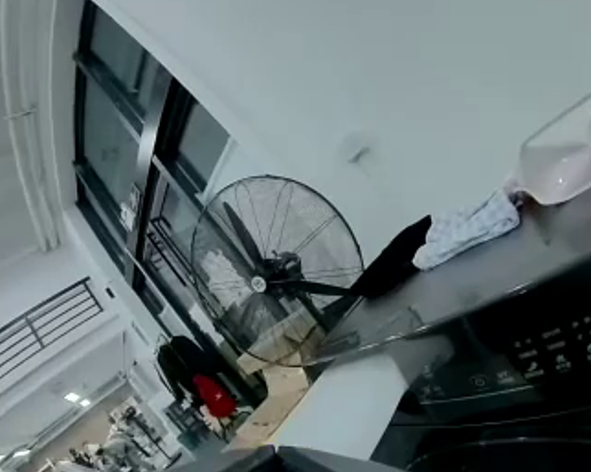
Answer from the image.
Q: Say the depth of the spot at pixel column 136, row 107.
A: 259 centimetres.
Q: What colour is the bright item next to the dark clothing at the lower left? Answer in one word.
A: Red
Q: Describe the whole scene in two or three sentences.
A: The view is tilted and shows an indoor space with pale walls, dark-framed windows and a railing at the left. A large round fan stands near the middle, with clothing and cardboard-coloured boxes nearby. At the right is a dark appliance with a control panel, and a pale crumpled cloth and a light translucent container rest on top.
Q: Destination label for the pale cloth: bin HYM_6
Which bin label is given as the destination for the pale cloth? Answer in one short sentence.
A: The pale cloth should go to bin HYM_6.
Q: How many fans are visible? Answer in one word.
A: One
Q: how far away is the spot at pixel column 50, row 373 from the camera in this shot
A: 343 centimetres.
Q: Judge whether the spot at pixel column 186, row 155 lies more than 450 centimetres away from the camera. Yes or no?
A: No.
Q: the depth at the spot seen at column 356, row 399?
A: 31 centimetres.
